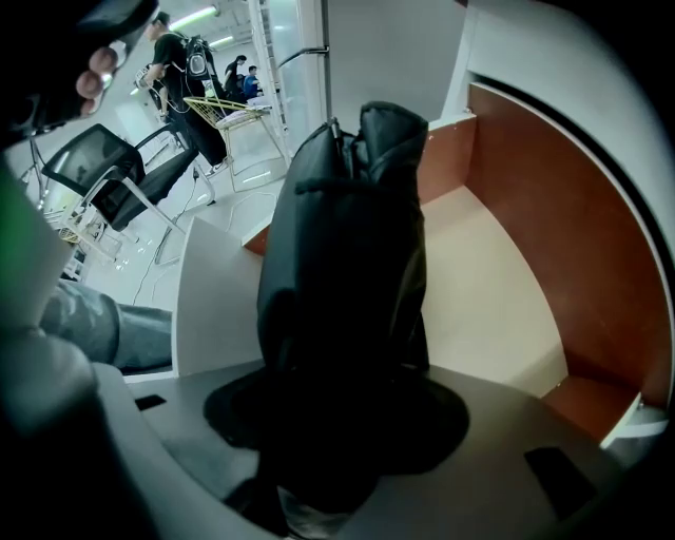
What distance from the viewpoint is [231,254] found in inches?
5.37

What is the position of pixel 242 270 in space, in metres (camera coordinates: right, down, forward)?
(-0.092, -0.005, 0.141)

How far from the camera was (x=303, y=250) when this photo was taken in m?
0.064

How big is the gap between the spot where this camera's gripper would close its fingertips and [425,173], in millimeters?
186

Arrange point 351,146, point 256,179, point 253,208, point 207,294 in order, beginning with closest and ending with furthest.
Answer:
point 351,146, point 207,294, point 253,208, point 256,179

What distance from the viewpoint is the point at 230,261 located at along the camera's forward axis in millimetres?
132

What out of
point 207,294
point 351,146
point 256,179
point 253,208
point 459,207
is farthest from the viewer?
point 256,179

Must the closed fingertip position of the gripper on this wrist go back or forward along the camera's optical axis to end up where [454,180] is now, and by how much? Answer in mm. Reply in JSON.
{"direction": "forward", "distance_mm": 41}

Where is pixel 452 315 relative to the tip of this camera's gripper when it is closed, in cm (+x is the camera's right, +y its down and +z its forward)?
(12.1, -1.4, 2.8)

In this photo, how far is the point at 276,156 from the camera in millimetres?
1129

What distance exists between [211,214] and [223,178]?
46.0 centimetres

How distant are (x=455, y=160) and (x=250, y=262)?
243 millimetres

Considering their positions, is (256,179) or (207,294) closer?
(207,294)

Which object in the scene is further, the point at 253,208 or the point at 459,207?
the point at 253,208

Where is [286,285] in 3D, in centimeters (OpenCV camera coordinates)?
(-2.2, 0.4, 6.8)

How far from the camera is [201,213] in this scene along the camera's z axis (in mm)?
885

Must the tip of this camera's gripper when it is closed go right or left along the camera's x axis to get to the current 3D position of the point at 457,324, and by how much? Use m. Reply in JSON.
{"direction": "right", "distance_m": 0.124}

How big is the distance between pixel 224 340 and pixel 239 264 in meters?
0.075

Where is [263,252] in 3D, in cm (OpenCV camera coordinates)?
(-8.4, -2.7, 17.1)

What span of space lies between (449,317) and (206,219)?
1.289 metres

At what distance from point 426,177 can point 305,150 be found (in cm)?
13.1

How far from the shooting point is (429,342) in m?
0.136

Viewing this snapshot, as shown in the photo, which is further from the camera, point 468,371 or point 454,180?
point 454,180

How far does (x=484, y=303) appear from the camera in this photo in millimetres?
124

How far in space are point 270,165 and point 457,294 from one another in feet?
4.842

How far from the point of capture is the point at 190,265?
0.093 meters

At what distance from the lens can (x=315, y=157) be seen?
0.070 meters
